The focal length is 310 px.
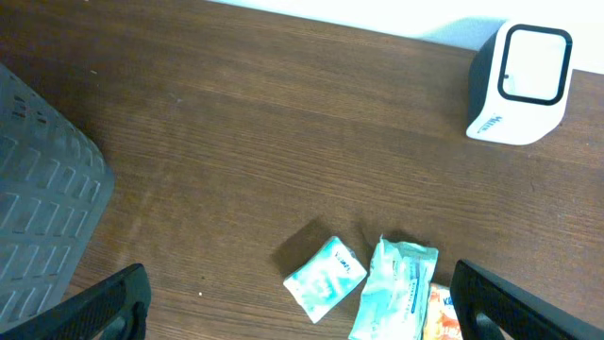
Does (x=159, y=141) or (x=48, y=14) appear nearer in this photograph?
(x=159, y=141)

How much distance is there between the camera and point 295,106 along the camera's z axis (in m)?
0.408

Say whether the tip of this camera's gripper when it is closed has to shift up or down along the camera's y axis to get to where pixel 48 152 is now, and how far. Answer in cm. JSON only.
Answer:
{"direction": "up", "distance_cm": 4.8}

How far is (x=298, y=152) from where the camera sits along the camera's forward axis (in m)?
0.389

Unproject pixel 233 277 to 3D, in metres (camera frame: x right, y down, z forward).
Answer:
(-0.077, 0.119, 0.342)

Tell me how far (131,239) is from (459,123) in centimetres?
43.4

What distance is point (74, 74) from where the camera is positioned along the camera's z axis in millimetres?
412

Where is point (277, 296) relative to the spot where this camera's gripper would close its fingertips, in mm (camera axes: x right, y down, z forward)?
(-26, 105, 243)

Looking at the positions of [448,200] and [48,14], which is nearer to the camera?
[448,200]

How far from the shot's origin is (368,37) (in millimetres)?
444

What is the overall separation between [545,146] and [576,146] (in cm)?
4.3

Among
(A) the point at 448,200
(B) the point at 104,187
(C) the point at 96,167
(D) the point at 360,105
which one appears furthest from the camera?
(D) the point at 360,105

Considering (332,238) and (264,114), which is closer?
(332,238)

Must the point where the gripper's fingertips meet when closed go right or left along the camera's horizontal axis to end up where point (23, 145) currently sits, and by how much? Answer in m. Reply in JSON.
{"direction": "left", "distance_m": 0.199}

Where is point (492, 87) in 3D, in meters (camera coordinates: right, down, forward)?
(0.217, -0.095, 0.347)

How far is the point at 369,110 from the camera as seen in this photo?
0.409 m

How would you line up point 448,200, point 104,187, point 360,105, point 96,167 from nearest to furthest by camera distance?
point 96,167
point 104,187
point 448,200
point 360,105

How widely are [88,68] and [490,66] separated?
20.31 inches

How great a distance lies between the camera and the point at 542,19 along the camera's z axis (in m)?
0.347

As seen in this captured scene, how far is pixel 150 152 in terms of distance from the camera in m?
0.383

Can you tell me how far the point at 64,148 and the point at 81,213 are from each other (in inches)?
3.12

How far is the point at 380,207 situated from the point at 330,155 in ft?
0.291

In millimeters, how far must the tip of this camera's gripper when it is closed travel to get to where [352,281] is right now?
245

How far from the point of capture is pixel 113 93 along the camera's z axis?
1.328ft

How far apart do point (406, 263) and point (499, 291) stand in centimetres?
25.6

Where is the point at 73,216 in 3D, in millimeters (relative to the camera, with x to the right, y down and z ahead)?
(-223, 45, 295)

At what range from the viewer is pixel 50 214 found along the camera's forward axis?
26.2 cm
